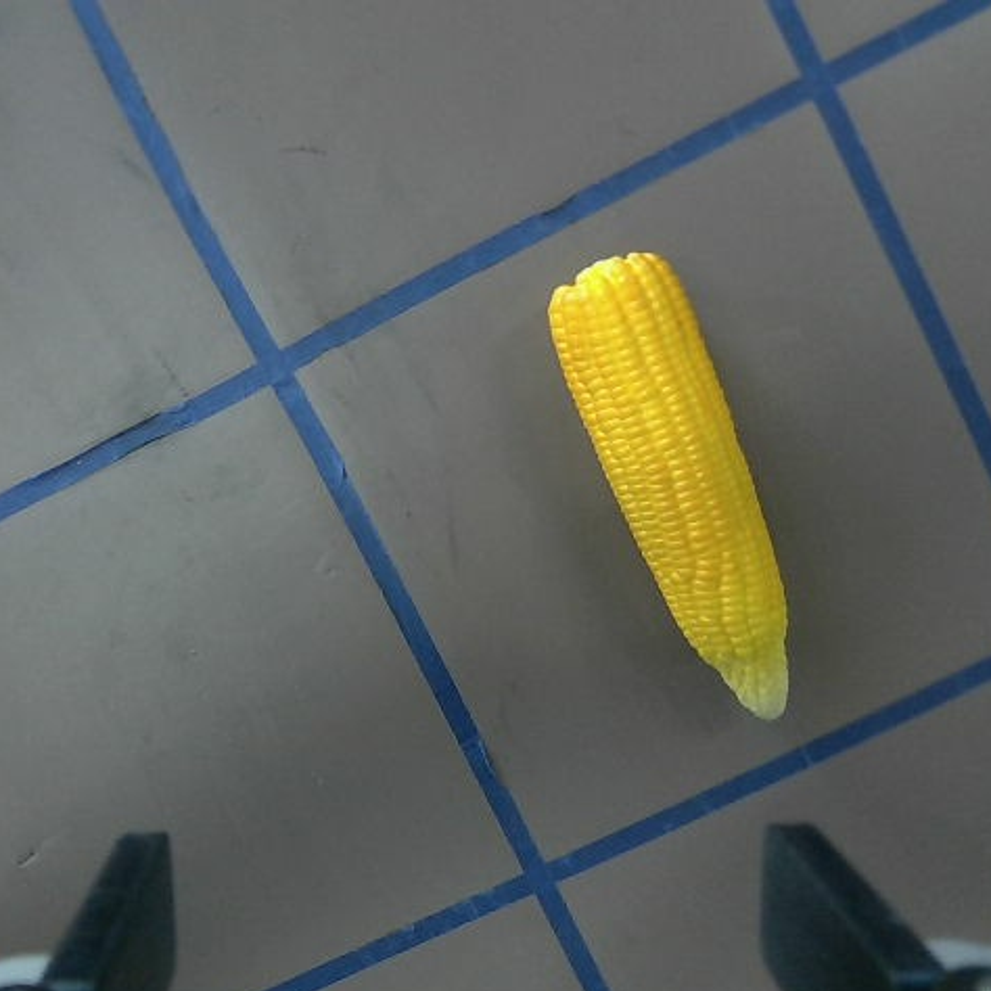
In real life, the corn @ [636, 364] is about 18.6 cm long.
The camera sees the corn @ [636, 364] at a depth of 34.5 cm.
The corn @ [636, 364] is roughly 4.8 cm across.
